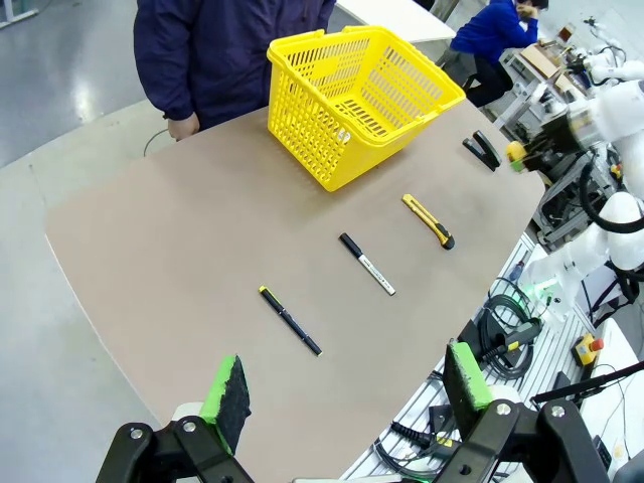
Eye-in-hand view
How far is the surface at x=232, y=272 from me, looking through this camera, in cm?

That's 54.1 cm.

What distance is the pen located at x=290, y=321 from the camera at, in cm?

The pen located at x=290, y=321 sits about 52.9 cm away.

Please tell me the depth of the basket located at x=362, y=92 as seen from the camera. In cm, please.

The basket located at x=362, y=92 sits about 81.7 cm away.

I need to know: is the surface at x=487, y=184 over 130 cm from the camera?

No.

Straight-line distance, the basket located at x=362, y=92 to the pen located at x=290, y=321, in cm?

Looks like 57.8 cm.

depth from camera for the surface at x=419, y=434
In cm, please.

About 64.9 cm.

